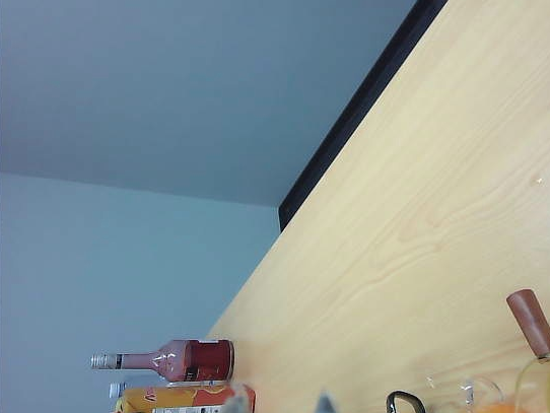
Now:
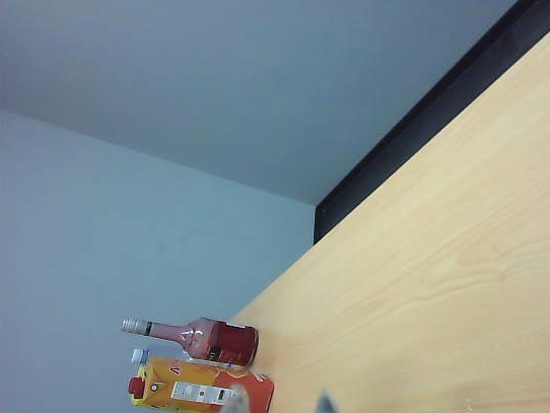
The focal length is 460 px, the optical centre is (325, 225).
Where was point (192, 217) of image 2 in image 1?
[154, 240]
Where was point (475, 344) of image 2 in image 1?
[424, 317]
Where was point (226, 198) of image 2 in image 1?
[187, 215]
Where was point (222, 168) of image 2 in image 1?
[177, 186]
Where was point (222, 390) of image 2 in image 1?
[203, 408]
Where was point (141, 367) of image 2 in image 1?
[118, 401]
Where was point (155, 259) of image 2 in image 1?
[124, 289]
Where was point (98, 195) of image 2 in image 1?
[53, 234]
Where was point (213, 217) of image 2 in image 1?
[176, 237]
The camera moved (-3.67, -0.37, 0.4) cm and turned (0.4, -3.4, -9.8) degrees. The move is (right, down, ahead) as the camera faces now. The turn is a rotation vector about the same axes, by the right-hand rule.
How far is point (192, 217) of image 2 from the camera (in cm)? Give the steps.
In image 1: (154, 240)
Lens distortion: small
With the camera's turn undone = (154, 240) rotated by (-0.4, 3.4, 9.8) degrees = (184, 216)
Parallax in x = 184 − 192 = -8 px, too small to triangulate
Depth by eye ≈ 243.4 cm
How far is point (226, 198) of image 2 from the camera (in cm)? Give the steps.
In image 1: (187, 215)
Lens distortion: small
With the camera's turn undone = (187, 215) rotated by (-0.4, 3.4, 9.8) degrees = (220, 198)
Parallax in x = 220 − 226 = -6 px, too small to triangulate
Depth by eye ≈ 258.6 cm
